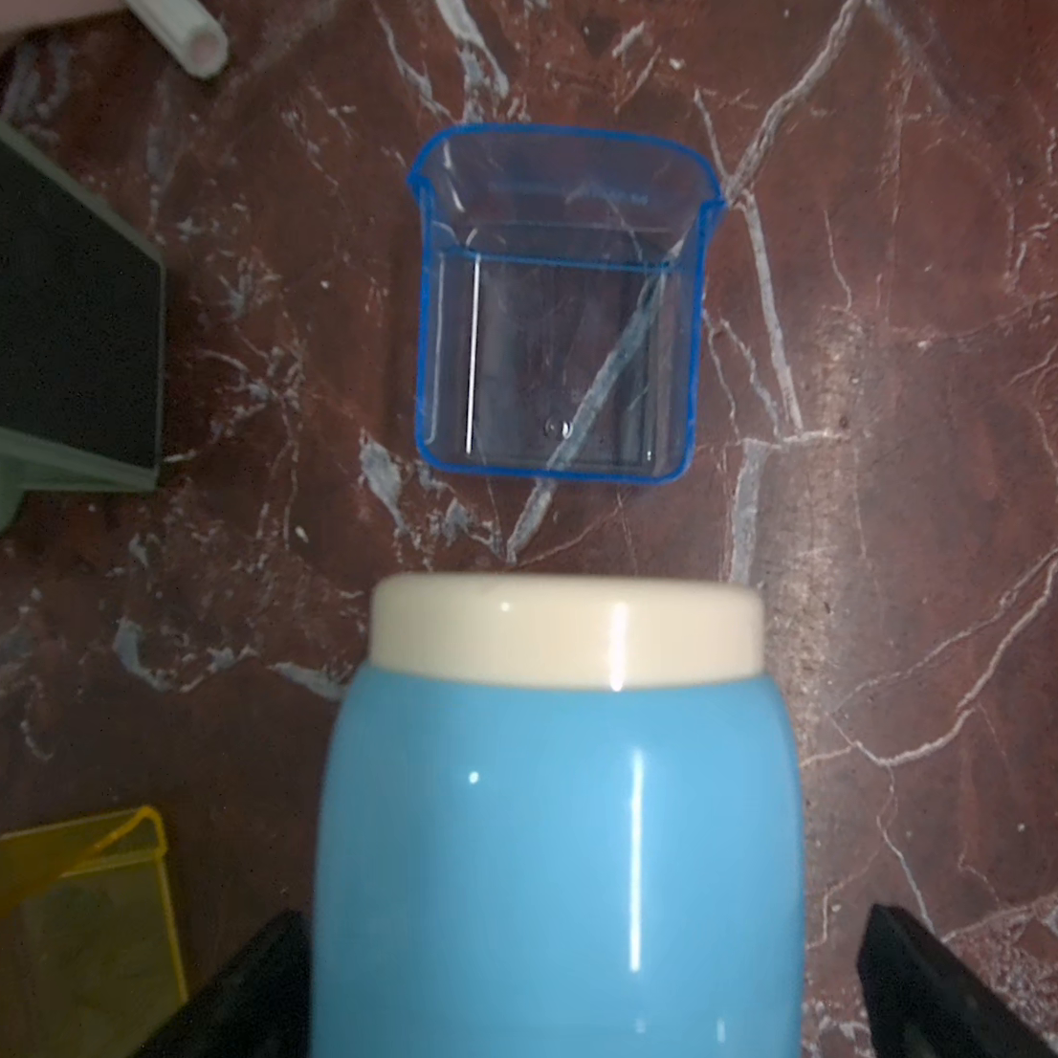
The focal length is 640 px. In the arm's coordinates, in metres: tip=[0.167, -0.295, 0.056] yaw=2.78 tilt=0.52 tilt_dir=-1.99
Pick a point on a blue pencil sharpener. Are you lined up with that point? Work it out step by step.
Blue pencil sharpener: at (559, 844)
Where the gripper would land: (589, 933)
Gap right in the image ≈ -0.003 m
Gap up in the image ≈ 0.026 m
Image right, in the arm's axes = (cos(yaw), sin(yaw)) = (cos(2.78), sin(2.78)) = (-0.935, 0.354)
Image up, in the arm's axes = (-sin(yaw), cos(yaw)) = (-0.354, -0.935)
Move = gap right · image right + gap up · image up = -0.003 · (-0.935, 0.354) + 0.026 · (-0.354, -0.935) = (-0.006, -0.025) m
Goal = tip + move = (0.167, -0.295) + (-0.006, -0.025) = (0.161, -0.320) m
Length of the move = √((-0.006)² + (-0.025)²) = 0.026 m
Lined up (within 0.02 m)? 0.026 ≥ 0.02, so no
